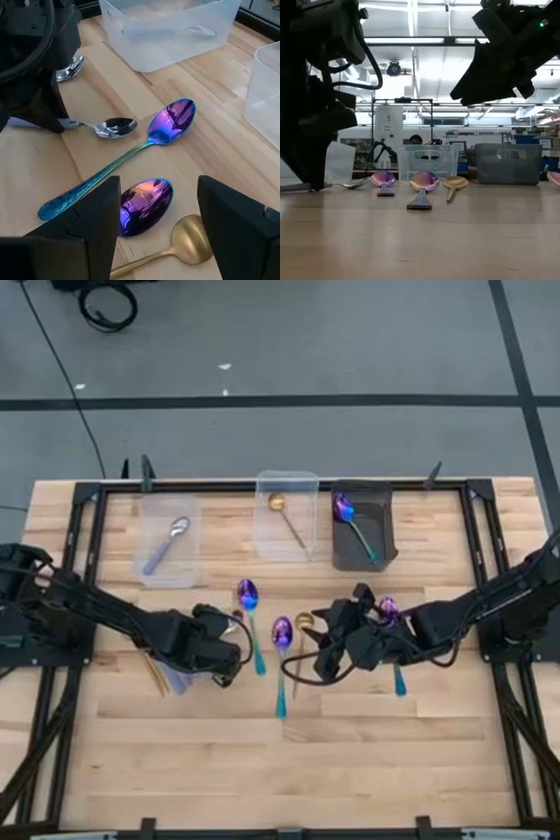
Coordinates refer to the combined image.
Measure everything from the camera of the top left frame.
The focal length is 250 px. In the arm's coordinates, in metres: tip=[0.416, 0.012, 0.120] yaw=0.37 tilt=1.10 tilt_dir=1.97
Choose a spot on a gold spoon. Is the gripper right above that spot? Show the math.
Gold spoon: pixel (191, 238)
Where the gripper would land: (161, 269)
Offset right in the picture ≈ 0.026 m
Offset up in the picture ≈ 0.019 m
Picture right, in the arm's axes = (cos(yaw), sin(yaw)) = (cos(0.37), sin(0.37)) = (0.932, 0.362)
Picture up, in the arm's axes = (-sin(yaw), cos(yaw)) = (-0.362, 0.932)
Move = offset right × picture right + offset up × picture up = 0.026 × (0.932, 0.362) + 0.019 × (-0.362, 0.932) = (0.017, 0.027) m
Target = tip + move = (0.416, 0.012) + (0.017, 0.027) = (0.433, 0.039) m
Length of the move = √(0.017² + 0.027²) = 0.032 m
Lined up (within 0.02 m)? 0.032 ≥ 0.02, so no
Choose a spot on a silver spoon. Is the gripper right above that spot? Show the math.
Silver spoon: pixel (113, 127)
Where the gripper would land: (161, 269)
Offset right in the picture ≈ -0.047 m
Offset up in the picture ≈ 0.153 m
Picture right, in the arm's axes = (cos(yaw), sin(yaw)) = (cos(0.37), sin(0.37)) = (0.932, 0.362)
Picture up, in the arm's axes = (-sin(yaw), cos(yaw)) = (-0.362, 0.932)
Move = offset right × picture right + offset up × picture up = -0.047 × (0.932, 0.362) + 0.153 × (-0.362, 0.932) = (-0.099, 0.126) m
Target = tip + move = (0.416, 0.012) + (-0.099, 0.126) = (0.317, 0.138) m
Length of the move = √((-0.099)² + 0.126²) = 0.160 m
Lined up (within 0.02 m)? 0.160 ≥ 0.02, so no
